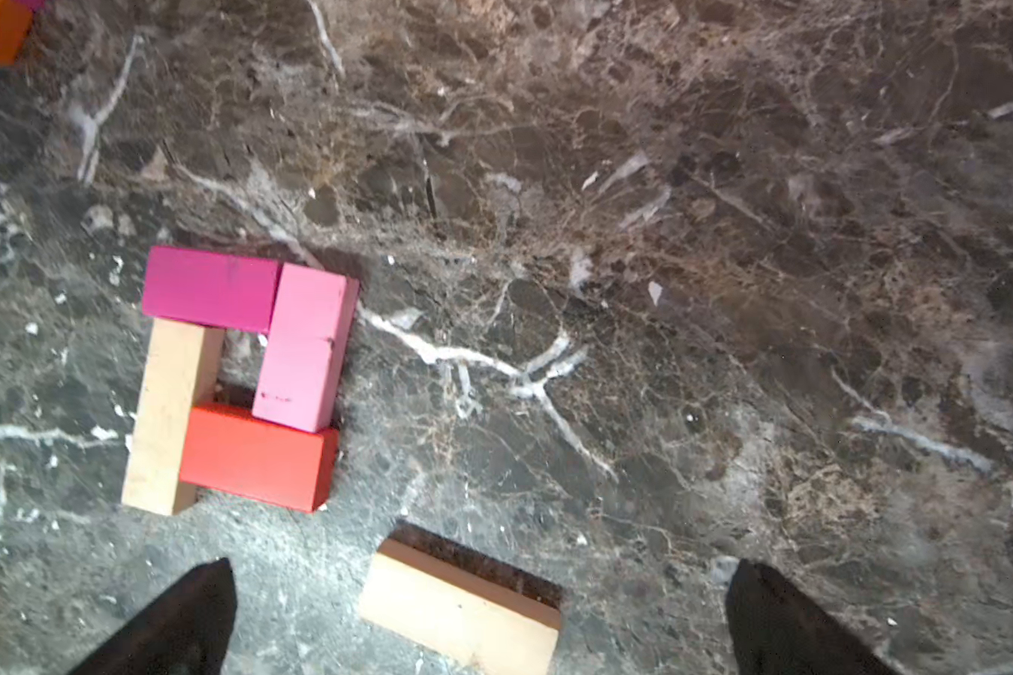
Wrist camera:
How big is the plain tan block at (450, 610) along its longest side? ~7 centimetres
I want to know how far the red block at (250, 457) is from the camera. ~21 centimetres
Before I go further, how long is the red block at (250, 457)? ~6 centimetres
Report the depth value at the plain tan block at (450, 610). ~19 centimetres
